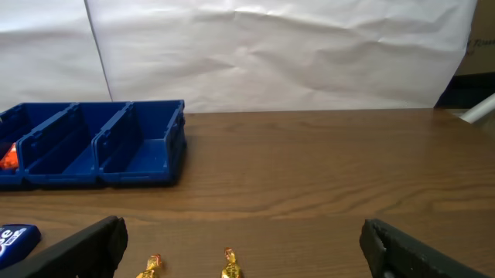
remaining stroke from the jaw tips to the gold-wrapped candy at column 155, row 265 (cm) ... 9.4
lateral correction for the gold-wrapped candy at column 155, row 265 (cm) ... left by 9.6
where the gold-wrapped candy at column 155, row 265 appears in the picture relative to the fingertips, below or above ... below
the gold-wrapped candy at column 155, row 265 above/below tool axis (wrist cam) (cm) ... down by 16.3
